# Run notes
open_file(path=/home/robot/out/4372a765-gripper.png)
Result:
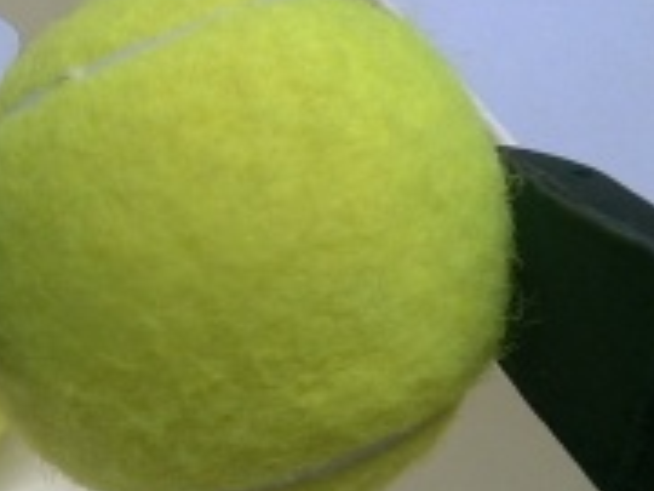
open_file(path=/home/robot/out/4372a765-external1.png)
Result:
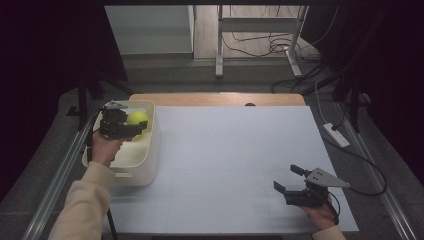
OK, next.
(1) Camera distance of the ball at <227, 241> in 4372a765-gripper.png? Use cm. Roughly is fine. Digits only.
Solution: 8
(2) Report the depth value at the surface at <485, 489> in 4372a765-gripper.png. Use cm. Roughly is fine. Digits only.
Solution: 17
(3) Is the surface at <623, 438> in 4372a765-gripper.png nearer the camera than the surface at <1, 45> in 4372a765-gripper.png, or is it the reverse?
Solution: surface at <623, 438> in 4372a765-gripper.png
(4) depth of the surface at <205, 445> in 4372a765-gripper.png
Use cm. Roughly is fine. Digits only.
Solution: 9
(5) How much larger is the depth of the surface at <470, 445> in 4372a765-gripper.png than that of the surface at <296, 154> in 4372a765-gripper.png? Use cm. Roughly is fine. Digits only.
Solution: 9
